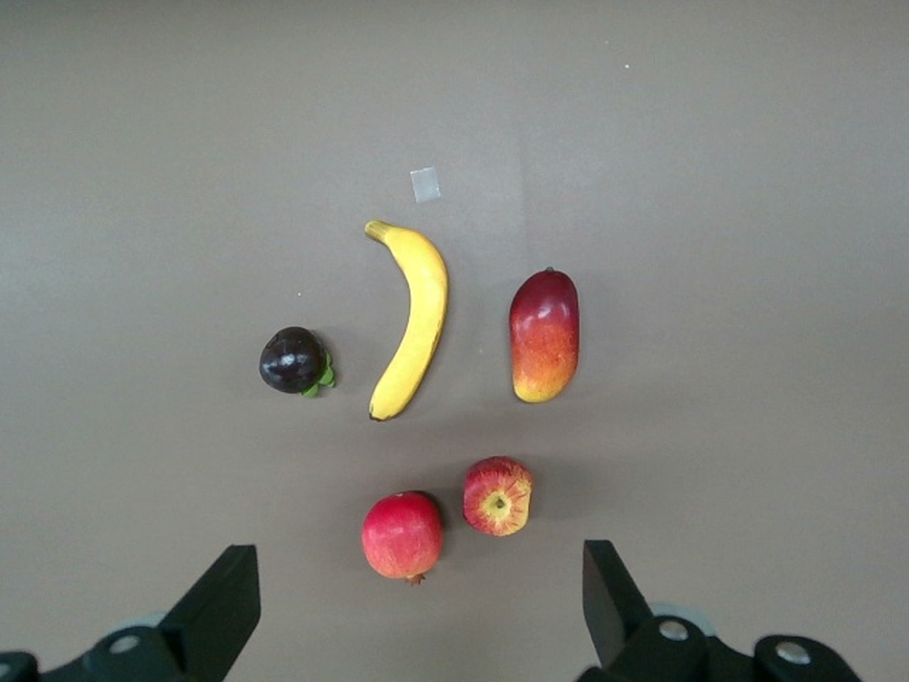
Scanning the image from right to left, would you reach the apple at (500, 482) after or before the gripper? Before.
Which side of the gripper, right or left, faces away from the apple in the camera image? Left.
